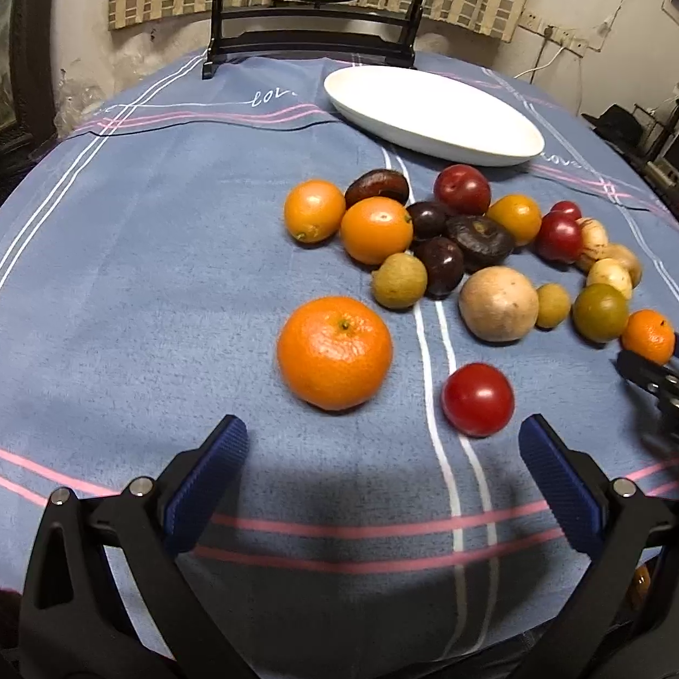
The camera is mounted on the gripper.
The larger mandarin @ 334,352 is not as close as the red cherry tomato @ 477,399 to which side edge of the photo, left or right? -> Right.
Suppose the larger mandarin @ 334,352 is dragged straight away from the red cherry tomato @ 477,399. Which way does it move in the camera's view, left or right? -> Left.
